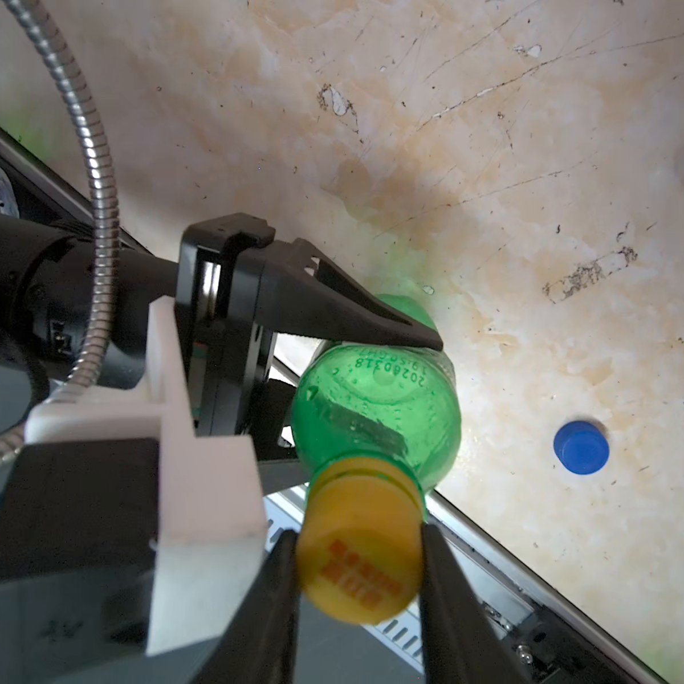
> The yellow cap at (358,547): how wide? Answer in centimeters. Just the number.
2.6
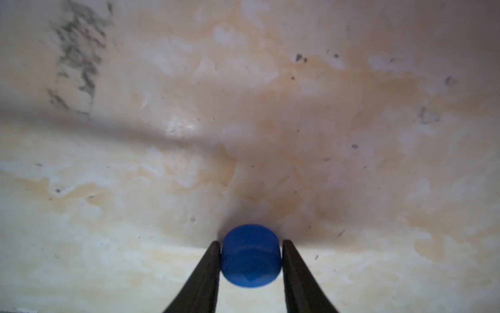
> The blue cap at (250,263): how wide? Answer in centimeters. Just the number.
3.0
